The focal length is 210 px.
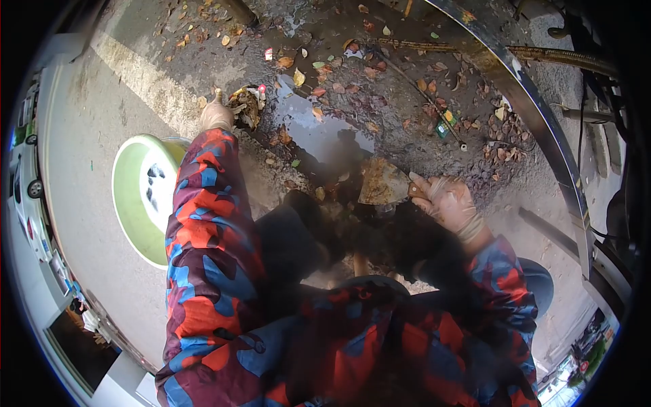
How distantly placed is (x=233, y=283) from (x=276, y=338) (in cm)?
7.5

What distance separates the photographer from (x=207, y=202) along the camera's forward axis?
23.1cm

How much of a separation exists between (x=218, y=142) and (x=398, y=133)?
0.461 m

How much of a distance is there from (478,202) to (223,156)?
75.8 cm

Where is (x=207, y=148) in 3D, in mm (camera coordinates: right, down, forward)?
(-206, -94, 314)

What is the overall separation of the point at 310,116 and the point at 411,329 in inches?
21.70

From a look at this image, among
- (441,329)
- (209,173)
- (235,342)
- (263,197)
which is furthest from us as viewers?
(263,197)

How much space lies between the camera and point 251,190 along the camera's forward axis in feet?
2.064

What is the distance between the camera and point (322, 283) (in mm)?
715

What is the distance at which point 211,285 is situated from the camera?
16.6 centimetres

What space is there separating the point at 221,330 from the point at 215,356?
40 millimetres

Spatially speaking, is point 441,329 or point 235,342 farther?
point 441,329

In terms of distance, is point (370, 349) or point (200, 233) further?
point (200, 233)

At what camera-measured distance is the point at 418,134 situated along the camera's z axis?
53.0cm

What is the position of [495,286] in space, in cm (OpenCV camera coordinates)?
(27.4, 13.5, 22.8)

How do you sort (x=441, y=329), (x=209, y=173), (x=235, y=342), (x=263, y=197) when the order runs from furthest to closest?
(x=263, y=197)
(x=209, y=173)
(x=441, y=329)
(x=235, y=342)

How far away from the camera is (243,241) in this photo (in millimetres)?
242

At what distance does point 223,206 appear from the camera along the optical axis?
25.0 centimetres

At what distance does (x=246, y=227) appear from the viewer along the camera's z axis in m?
0.272

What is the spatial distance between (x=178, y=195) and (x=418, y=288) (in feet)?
2.630

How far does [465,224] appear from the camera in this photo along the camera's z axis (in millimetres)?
293

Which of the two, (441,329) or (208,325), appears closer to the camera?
(208,325)

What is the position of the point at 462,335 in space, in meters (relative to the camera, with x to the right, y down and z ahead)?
(0.151, 0.147, 0.155)
